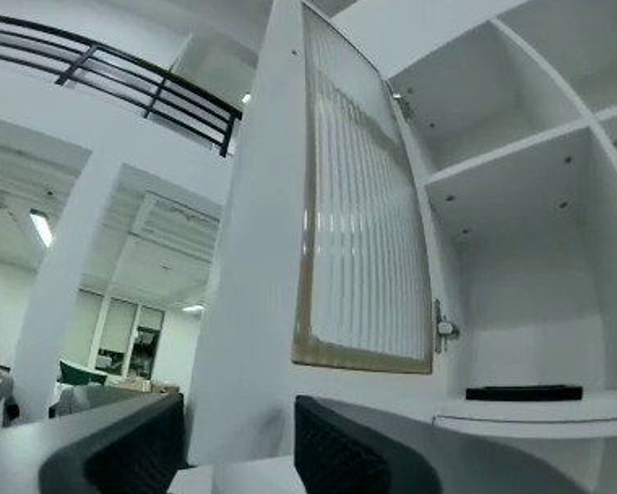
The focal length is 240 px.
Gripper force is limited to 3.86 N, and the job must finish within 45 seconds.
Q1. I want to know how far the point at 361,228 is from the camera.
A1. ~17 cm

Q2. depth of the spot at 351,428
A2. ~6 cm

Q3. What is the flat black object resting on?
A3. A white cabinet shelf

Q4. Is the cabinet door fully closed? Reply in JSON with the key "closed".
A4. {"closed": false}

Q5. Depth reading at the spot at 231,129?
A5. ~229 cm

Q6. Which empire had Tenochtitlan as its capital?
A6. The Aztec Empire

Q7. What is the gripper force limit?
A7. The gripper force is limited to 3.86 N.

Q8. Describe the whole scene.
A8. A gripper's dark, ridged fingers are in front of a white cabinet whose ribbed, see-through door stands open. A flat black object lies on a shelf inside. Behind it is a bright white room with ceiling lights and a black railing on an upper level.

